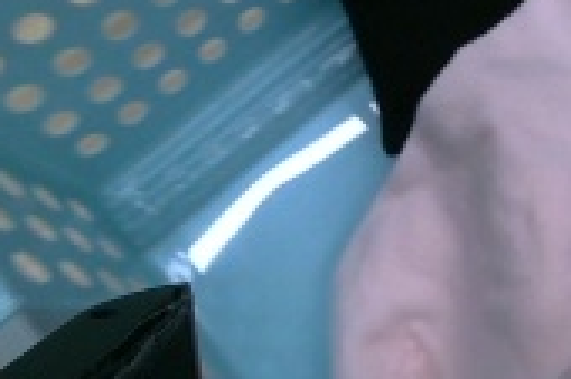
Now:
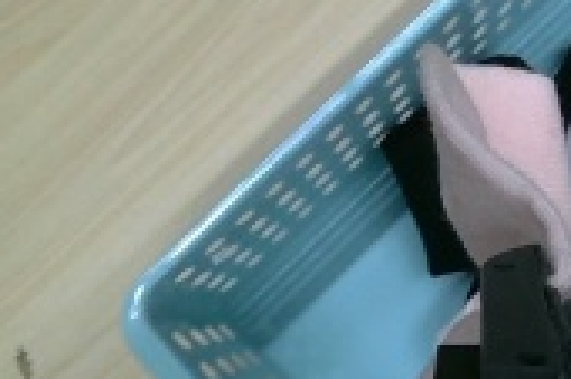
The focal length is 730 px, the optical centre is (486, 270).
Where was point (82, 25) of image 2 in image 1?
out of view
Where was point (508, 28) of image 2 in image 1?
out of view
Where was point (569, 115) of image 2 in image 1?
out of view
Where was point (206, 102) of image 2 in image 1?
out of view
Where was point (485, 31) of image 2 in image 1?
out of view
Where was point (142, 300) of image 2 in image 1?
out of view
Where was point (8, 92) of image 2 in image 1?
out of view
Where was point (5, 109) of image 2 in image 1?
out of view
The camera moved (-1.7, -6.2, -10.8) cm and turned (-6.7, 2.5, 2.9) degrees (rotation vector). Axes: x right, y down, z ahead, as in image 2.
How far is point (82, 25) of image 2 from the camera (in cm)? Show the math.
Same point in image 1: out of view, so can't triangulate
Estimated depth ≈ 33.8 cm
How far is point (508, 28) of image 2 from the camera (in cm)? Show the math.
Same point in image 1: out of view, so can't triangulate
Estimated depth ≈ 32.7 cm
